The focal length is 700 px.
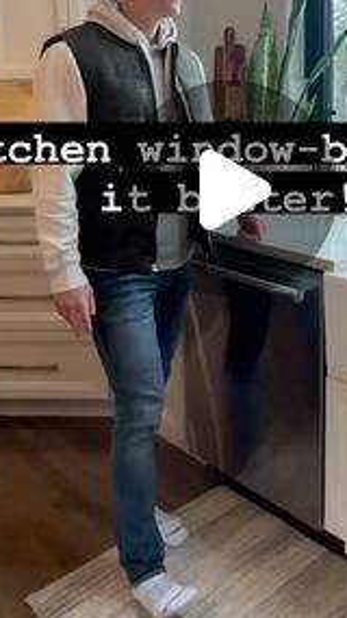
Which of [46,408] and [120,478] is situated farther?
[46,408]

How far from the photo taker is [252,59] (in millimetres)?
2210

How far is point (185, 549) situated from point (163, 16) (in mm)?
1326

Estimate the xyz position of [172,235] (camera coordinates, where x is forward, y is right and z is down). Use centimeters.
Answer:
(159, 0, -17)

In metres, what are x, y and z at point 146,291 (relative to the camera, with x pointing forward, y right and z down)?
(1.58, -0.06, -0.04)

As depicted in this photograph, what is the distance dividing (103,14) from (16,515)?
140 cm

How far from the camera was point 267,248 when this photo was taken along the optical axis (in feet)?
5.58

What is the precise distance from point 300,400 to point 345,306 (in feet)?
1.06

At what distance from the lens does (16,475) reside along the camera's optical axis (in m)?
2.30

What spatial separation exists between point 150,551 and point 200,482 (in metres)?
0.49

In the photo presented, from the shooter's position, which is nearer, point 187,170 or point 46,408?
point 187,170

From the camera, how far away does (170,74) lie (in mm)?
1523

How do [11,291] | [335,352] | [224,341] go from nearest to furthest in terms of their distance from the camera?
[335,352] → [224,341] → [11,291]

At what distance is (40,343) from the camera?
249 cm

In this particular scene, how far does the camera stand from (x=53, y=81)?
1.39 meters

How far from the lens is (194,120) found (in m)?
1.59

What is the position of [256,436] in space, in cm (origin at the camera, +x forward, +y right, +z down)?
(195, 23, 33)

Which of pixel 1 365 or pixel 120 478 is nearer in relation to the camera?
pixel 120 478

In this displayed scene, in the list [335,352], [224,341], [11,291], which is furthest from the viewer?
[11,291]

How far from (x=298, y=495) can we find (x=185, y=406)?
0.49 meters

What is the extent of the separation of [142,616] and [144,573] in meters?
0.09

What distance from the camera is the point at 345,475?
5.55 ft

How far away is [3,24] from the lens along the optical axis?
2320 millimetres
